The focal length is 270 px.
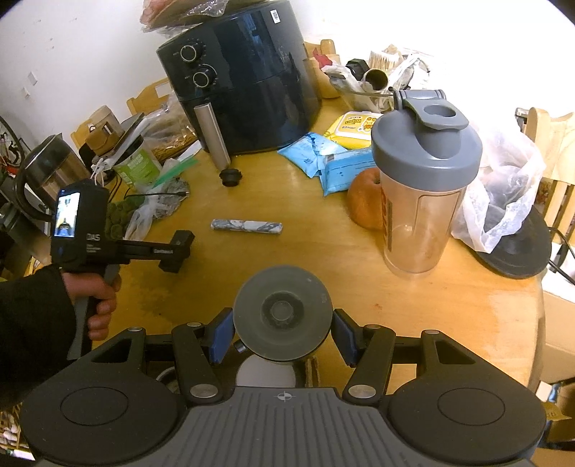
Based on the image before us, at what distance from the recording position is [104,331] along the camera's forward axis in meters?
0.243

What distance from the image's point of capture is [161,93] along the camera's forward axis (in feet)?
2.578

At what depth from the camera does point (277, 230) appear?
372mm

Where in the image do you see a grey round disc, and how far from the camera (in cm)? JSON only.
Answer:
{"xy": [282, 311], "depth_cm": 12.8}

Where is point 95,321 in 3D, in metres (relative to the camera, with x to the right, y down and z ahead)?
(-0.203, 0.077, 0.229)

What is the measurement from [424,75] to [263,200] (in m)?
0.386

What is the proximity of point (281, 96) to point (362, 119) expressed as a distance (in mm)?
147

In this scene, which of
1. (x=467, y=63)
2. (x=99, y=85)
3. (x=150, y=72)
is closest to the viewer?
(x=467, y=63)

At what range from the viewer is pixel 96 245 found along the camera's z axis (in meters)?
0.222

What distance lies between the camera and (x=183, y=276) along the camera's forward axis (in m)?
0.382

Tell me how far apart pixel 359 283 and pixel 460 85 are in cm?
40.0

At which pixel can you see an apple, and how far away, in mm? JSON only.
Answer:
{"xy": [365, 205], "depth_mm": 305}

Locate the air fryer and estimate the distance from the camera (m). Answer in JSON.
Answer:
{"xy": [248, 90], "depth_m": 0.396}

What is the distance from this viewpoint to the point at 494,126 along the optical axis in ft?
0.838

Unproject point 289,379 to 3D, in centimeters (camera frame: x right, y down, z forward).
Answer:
(0.4, 10.5, 19.8)

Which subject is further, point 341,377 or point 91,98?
point 91,98

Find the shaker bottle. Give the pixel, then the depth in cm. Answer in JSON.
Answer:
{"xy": [424, 190], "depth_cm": 16.7}

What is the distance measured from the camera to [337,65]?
0.354 metres

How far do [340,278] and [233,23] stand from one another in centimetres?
40.6

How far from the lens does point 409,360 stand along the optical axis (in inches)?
3.30

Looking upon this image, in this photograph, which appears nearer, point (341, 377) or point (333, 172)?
point (341, 377)
